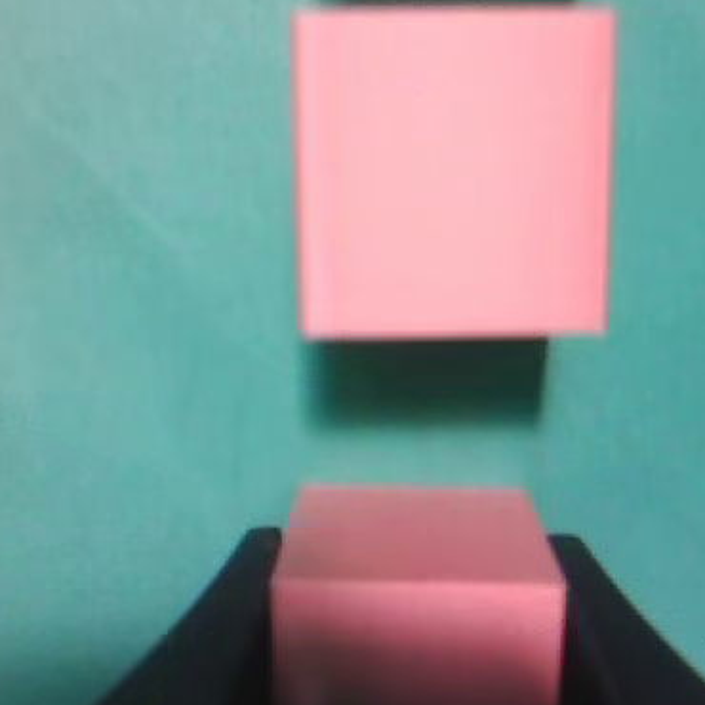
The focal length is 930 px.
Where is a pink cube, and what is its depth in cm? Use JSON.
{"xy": [416, 646], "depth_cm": 9.5}
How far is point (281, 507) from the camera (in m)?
0.122
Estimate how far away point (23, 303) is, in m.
0.116
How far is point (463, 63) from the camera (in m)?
0.085
